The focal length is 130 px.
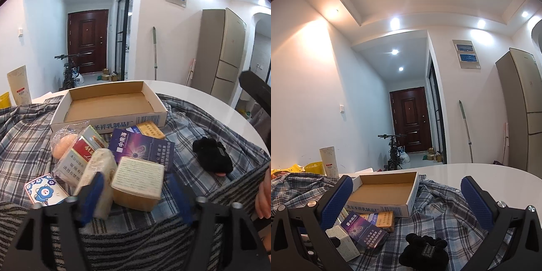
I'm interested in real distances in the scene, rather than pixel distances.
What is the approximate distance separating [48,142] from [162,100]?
0.31 meters

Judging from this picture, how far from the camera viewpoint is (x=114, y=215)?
13.6 centimetres

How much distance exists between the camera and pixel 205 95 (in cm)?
52.2

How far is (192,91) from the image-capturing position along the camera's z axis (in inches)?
21.06

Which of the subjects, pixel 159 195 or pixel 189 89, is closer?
pixel 159 195

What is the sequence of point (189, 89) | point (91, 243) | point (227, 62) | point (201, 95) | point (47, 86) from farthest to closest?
point (47, 86), point (227, 62), point (189, 89), point (201, 95), point (91, 243)

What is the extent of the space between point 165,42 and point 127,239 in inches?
70.76

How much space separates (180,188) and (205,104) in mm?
454

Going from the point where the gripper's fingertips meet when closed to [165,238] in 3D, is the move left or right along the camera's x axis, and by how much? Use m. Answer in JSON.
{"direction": "right", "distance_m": 0.027}

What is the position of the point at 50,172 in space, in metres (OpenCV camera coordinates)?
(-0.141, 0.060, 0.172)

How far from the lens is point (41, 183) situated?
129 millimetres

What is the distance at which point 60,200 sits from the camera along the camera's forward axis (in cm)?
11.9

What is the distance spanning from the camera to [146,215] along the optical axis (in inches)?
5.50

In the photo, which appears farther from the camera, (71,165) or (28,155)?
(28,155)

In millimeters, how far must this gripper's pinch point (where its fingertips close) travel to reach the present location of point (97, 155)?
49

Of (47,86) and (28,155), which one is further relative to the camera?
(47,86)

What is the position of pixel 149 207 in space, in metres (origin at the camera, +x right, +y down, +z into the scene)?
(0.015, 0.082, 0.130)

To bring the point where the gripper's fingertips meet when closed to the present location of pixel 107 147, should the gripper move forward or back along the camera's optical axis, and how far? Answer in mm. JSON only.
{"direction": "forward", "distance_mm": 71}

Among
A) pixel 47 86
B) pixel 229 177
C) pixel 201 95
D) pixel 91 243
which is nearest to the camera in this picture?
pixel 91 243

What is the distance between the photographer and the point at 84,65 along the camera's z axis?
3330 millimetres

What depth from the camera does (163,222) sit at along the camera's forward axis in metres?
0.11

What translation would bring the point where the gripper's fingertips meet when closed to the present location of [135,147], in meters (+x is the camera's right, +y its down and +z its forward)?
(-0.002, -0.023, 0.051)

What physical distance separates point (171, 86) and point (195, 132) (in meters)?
0.36

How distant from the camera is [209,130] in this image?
10.92 inches

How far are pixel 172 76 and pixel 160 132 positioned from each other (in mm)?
1701

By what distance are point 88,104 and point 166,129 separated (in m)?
0.22

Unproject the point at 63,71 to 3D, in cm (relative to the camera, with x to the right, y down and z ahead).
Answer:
(-180.4, -161.7, 254.8)
